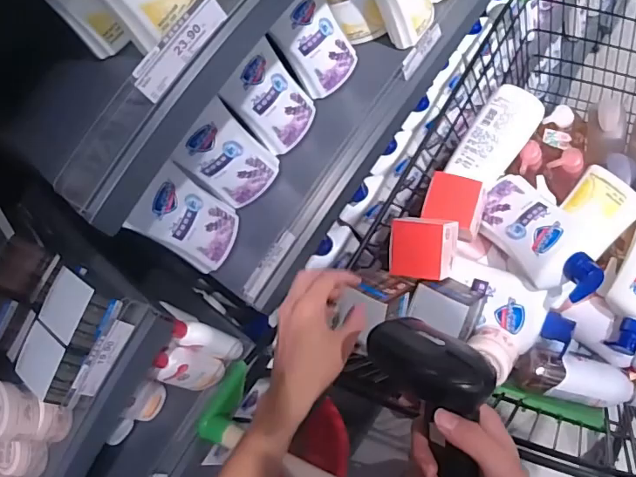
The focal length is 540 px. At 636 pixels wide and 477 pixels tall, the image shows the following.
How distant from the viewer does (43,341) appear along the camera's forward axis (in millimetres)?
525

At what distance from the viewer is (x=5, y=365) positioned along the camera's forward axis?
1.772 feet

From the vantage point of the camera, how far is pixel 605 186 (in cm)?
63.8

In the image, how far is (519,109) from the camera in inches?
28.86

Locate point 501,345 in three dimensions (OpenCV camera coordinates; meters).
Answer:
(0.220, 0.131, 0.614)

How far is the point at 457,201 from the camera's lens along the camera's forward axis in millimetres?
677

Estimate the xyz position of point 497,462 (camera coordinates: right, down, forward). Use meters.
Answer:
(0.117, 0.151, 0.323)

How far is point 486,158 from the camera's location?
731 millimetres

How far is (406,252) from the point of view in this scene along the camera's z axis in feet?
2.128

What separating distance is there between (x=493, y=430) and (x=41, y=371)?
1.487ft

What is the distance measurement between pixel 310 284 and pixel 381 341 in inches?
4.97

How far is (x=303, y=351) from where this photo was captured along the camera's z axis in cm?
46.5

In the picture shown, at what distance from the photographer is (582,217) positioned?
0.628 metres

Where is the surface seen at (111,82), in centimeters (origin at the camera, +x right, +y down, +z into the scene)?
(-21.4, -15.7, 50.2)
